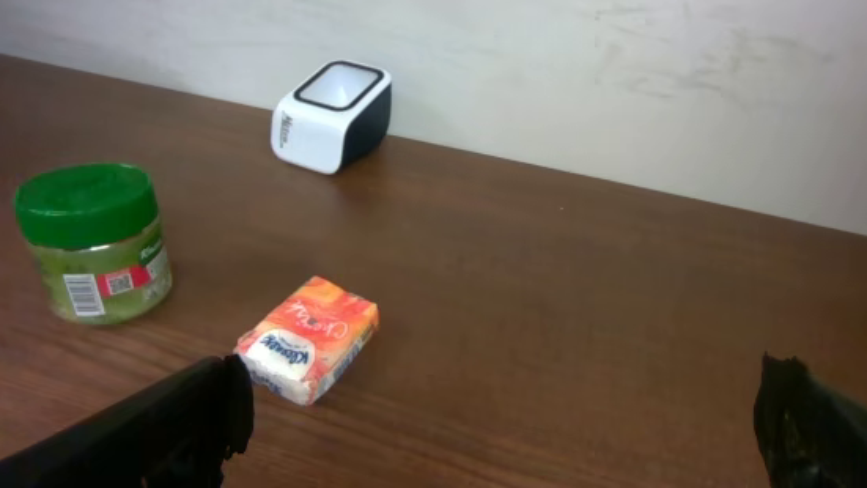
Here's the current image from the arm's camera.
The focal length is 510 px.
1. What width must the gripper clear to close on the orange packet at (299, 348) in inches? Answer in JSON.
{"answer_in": 2.9}
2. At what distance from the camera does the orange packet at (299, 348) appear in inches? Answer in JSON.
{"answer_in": 11.5}
